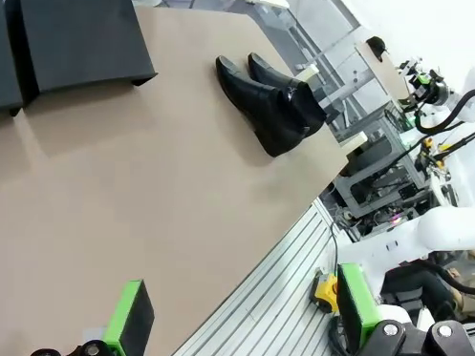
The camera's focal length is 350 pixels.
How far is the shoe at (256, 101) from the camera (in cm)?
78.3
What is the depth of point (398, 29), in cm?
313.3
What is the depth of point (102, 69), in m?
0.46
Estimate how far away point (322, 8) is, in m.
3.71
